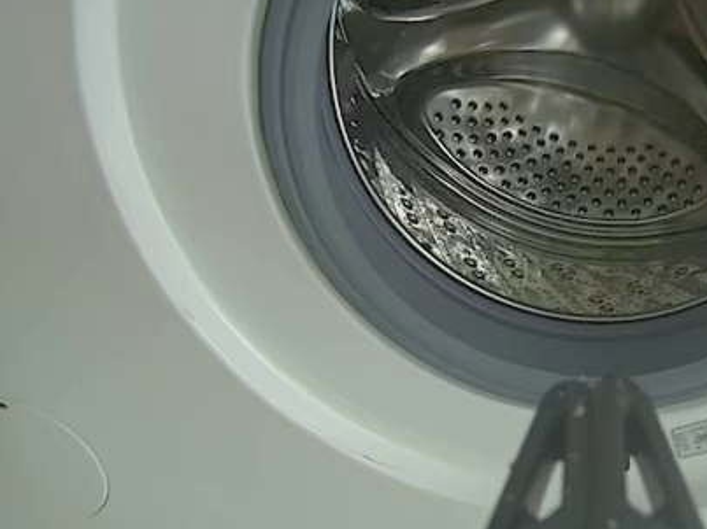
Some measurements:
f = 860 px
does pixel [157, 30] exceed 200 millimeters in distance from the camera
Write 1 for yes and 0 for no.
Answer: 1
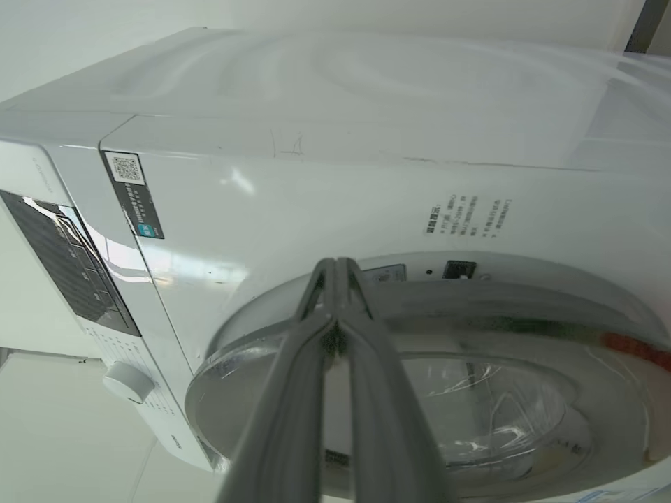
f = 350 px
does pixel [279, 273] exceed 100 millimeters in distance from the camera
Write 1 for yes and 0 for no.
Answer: 1
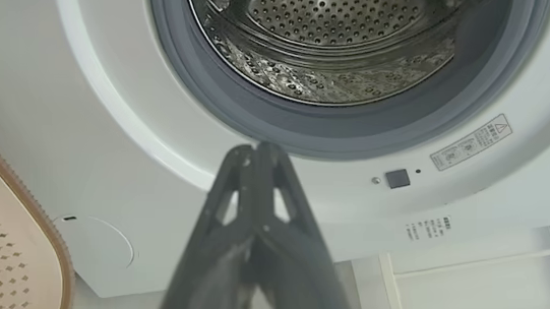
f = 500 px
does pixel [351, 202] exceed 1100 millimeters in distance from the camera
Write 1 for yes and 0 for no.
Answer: 0
